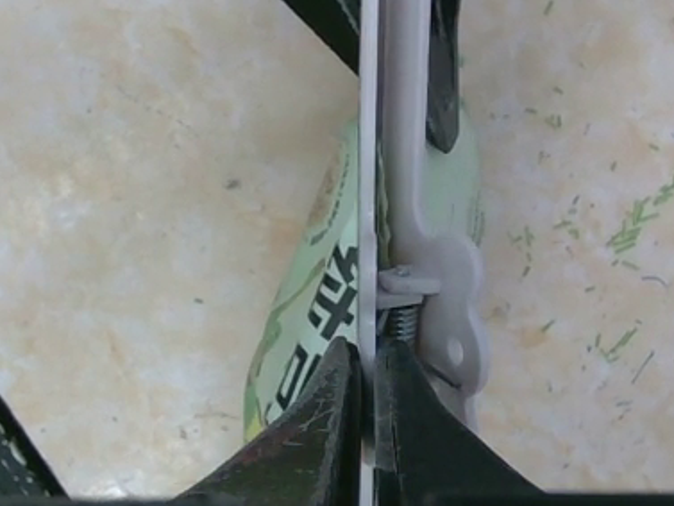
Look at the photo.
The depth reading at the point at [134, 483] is 44.9 cm.
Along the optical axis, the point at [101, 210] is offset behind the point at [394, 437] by 33.0 cm.
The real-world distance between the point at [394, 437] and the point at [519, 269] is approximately 37.4 cm.
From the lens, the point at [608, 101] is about 44.5 cm away.
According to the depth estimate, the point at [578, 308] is 46.2 cm from the camera.
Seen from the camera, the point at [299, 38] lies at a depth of 42.1 cm.
